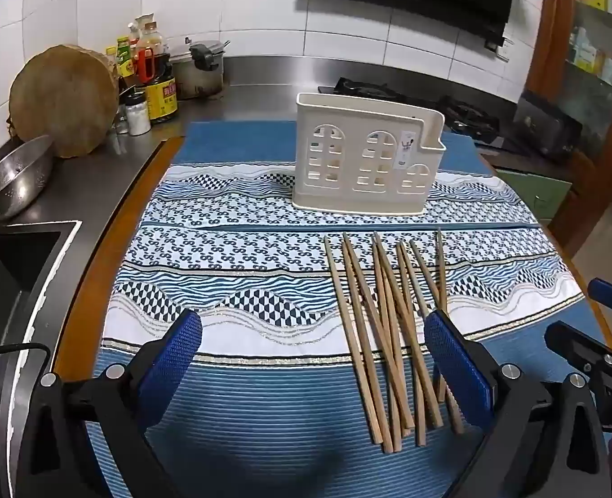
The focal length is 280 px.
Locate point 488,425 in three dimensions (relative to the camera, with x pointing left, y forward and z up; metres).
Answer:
(-0.052, 0.055, -0.052)

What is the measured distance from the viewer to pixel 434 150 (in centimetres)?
30.6

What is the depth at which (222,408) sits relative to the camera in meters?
0.196

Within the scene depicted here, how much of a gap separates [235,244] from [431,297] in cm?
23.3

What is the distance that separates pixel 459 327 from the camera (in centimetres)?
26.0

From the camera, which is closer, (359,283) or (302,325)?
(302,325)

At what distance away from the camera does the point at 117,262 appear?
0.286 meters

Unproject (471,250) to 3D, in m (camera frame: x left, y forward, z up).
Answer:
(-0.233, 0.342, -0.005)

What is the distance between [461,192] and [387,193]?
0.654 feet

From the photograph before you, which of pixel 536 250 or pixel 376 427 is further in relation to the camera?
pixel 536 250

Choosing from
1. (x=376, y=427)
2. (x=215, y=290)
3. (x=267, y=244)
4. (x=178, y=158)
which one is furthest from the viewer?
(x=178, y=158)

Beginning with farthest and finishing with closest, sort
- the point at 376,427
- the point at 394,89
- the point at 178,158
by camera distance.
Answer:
the point at 394,89 → the point at 178,158 → the point at 376,427

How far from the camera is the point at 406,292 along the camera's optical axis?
0.284 metres

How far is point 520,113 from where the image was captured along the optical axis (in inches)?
32.26

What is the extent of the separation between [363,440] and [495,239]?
34.9cm

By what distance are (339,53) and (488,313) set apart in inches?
40.97

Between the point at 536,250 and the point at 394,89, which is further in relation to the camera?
the point at 394,89

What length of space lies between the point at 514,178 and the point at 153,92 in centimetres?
114.0

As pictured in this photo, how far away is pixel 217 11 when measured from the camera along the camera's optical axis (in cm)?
70.2

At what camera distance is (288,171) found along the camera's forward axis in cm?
44.2

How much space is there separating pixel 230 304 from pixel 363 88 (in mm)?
834

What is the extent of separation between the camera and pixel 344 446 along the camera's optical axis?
0.180 m

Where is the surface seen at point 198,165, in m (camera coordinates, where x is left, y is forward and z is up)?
(0.185, 0.436, 0.140)
